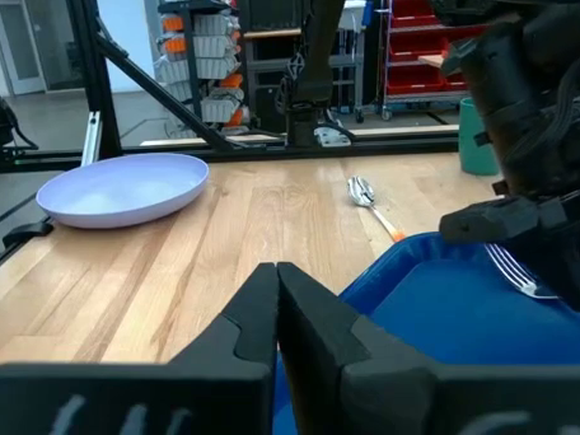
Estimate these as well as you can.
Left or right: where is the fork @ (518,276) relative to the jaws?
Right.
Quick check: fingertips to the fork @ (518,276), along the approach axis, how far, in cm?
19.4 centimeters.
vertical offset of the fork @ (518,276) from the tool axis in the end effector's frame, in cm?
11.2 centimeters down.
